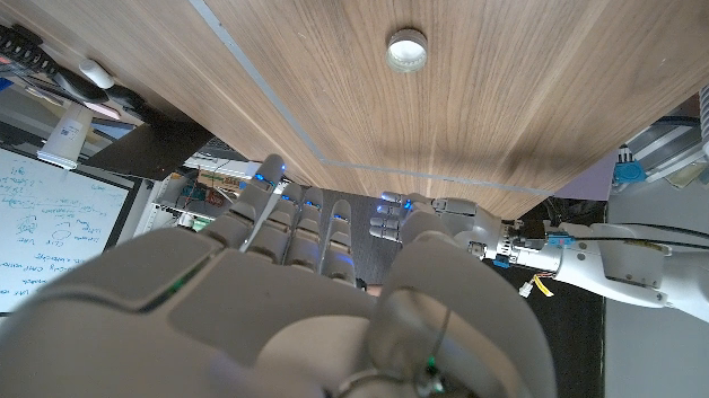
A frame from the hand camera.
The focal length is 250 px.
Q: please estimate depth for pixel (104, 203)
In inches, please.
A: It's 63.3 in away.
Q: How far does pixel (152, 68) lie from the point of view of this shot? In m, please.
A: Approximately 0.399 m.
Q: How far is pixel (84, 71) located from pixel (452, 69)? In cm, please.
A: It comes to 72.1 cm.
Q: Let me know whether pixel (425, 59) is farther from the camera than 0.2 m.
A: yes
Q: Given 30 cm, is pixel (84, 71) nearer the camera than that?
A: no
